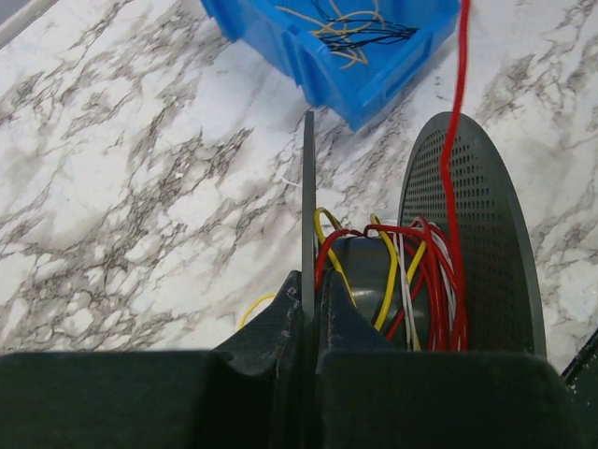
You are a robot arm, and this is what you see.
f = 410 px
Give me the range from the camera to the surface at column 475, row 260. about 14.2 centimetres
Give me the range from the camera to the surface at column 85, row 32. about 51.9 centimetres
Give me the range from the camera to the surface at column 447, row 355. about 3.2 centimetres
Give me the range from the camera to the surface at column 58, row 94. about 50.0 centimetres
